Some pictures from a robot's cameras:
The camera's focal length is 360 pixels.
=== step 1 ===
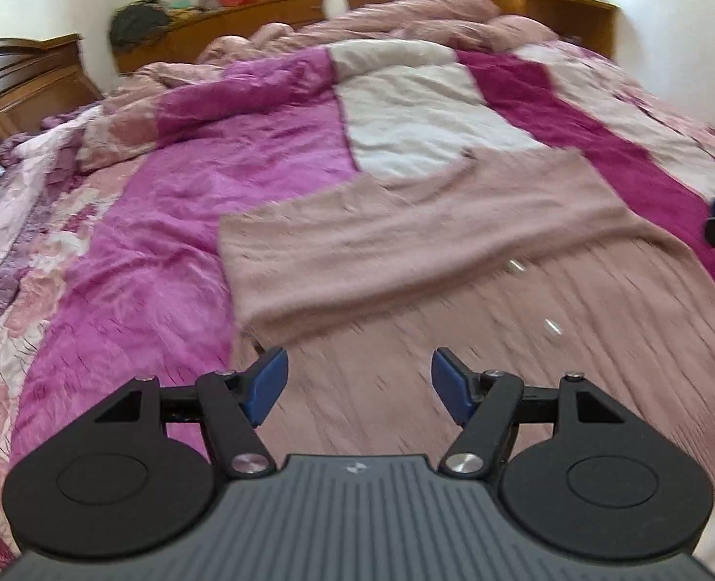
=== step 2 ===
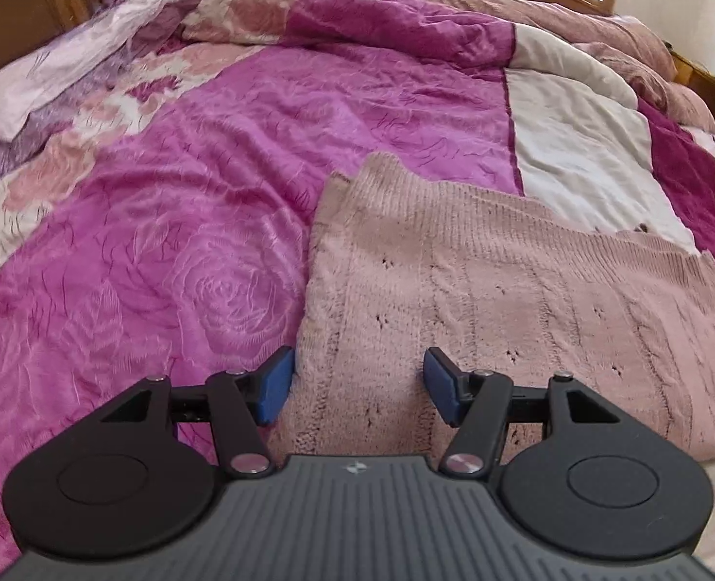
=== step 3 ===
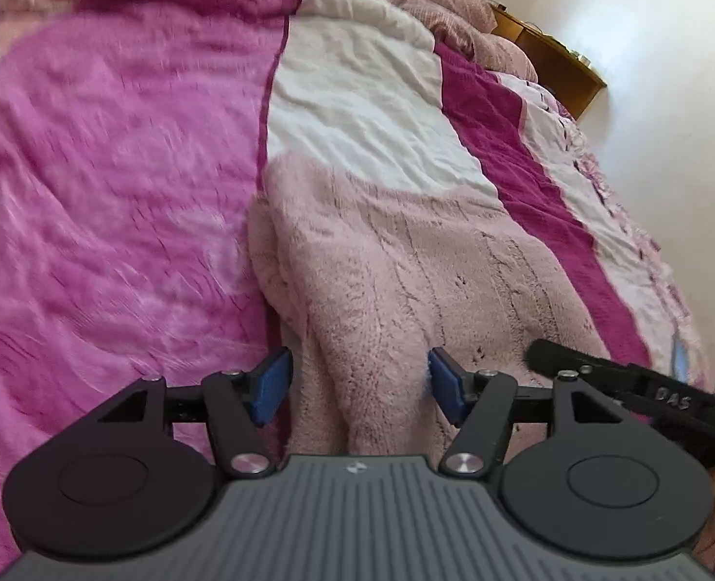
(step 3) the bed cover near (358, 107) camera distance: 41.0 centimeters
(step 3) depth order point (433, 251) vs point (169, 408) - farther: Point (433, 251)
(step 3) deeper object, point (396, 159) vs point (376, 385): Point (396, 159)
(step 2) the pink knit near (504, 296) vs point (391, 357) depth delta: 4.7 centimeters
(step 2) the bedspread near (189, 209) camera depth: 24.5 centimeters
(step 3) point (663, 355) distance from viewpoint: 38.7 centimeters
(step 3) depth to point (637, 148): 140.8 centimeters
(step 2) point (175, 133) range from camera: 31.1 centimeters
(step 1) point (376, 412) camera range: 22.6 centimeters
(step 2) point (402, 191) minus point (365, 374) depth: 9.8 centimeters
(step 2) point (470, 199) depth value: 27.0 centimeters
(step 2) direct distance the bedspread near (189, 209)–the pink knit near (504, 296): 23.0 centimeters
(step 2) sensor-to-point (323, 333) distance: 17.2 centimeters
